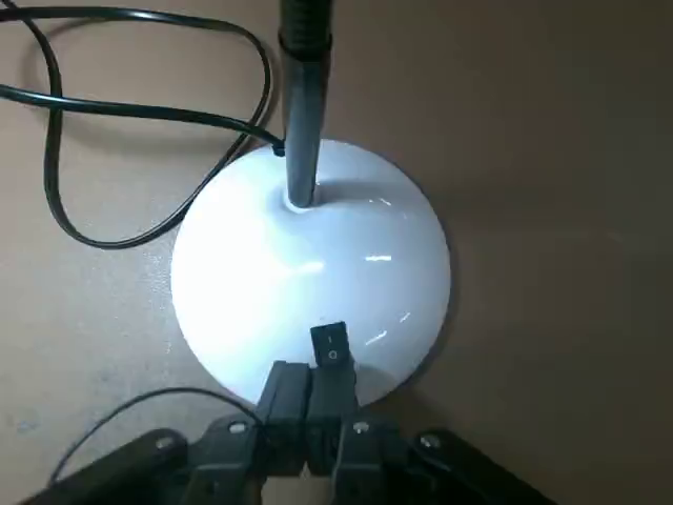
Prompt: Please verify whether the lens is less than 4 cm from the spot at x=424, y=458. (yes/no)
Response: No

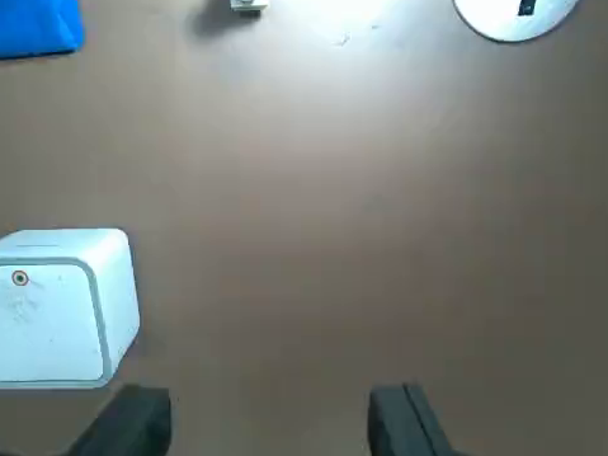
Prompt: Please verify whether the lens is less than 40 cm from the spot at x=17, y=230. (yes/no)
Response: No

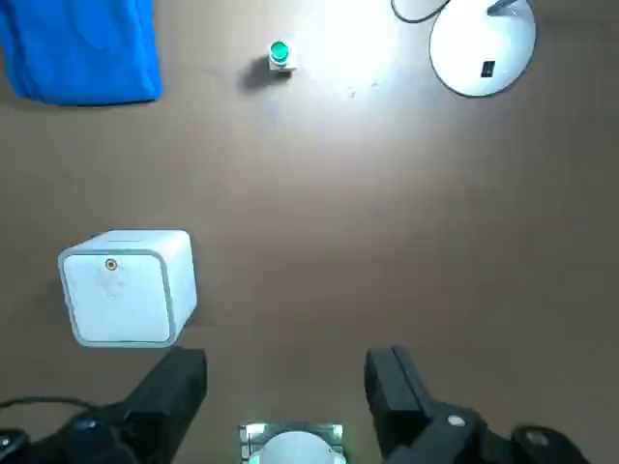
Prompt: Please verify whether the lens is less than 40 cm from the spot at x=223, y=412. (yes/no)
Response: No

